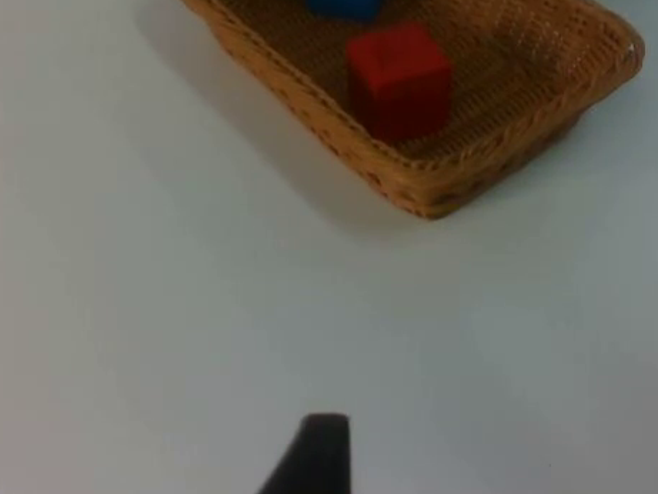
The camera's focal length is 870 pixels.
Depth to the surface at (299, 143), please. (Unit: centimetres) 56.2
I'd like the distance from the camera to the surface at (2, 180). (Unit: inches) 21.5
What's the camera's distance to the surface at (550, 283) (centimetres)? 48.6
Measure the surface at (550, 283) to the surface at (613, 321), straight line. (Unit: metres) 0.040
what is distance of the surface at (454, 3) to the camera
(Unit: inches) 24.3
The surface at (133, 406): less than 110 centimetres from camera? Yes.
